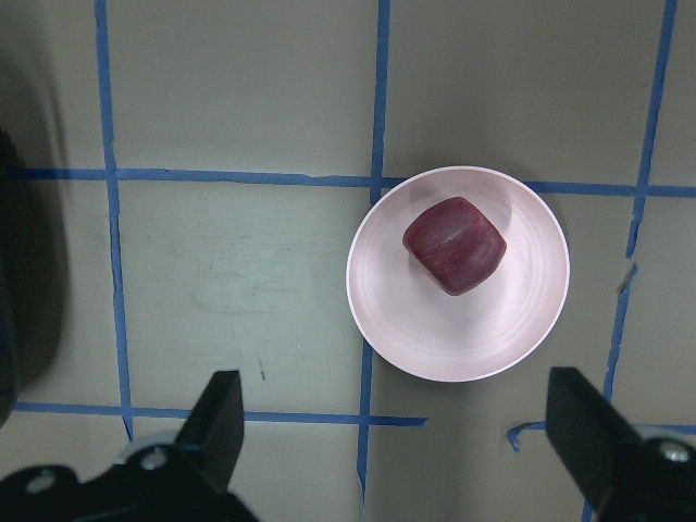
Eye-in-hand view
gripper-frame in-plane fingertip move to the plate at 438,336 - Right: 59 mm; down: 101 mm.
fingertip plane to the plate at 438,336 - 313 mm.
